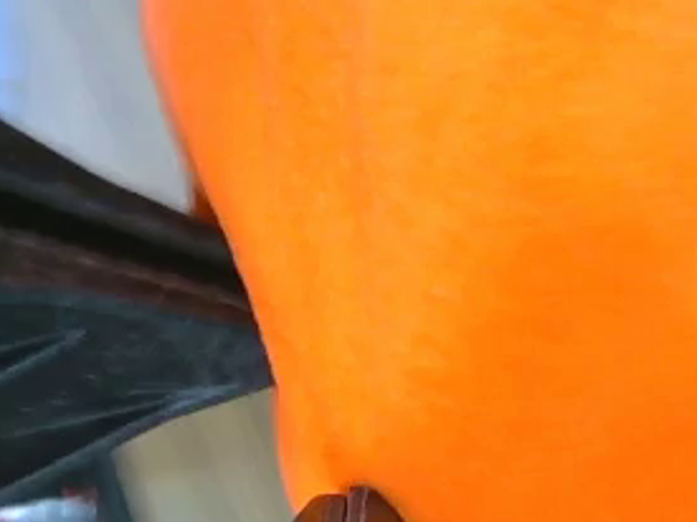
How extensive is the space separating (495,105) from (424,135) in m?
0.011

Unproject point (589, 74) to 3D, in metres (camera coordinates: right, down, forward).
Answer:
(0.025, -0.019, 0.108)

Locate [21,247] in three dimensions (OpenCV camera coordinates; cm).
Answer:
(-5.3, -0.2, 16.5)

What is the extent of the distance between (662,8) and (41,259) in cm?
10.5

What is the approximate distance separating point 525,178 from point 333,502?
50mm

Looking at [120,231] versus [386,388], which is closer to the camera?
[386,388]

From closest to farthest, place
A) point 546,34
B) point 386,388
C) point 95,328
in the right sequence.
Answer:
point 546,34
point 386,388
point 95,328

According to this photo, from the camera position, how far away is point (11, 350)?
17.3 cm

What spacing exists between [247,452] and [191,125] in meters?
0.091

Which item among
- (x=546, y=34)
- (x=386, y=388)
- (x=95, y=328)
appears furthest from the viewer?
(x=95, y=328)

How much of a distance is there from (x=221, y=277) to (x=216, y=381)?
1.8cm

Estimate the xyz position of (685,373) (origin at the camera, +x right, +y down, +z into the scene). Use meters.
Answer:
(0.034, 0.011, 0.099)

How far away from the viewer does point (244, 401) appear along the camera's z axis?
24.0cm

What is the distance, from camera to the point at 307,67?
146 millimetres

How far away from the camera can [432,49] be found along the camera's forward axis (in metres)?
0.122

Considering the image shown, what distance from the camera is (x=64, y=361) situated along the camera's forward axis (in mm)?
175

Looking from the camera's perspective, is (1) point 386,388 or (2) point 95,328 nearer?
(1) point 386,388

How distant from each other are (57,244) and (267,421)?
0.243 feet

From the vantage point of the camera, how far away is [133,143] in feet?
1.039

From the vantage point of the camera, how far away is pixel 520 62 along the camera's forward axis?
0.114 meters

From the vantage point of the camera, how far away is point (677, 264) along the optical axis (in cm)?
10.0

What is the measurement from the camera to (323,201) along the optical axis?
5.75 inches
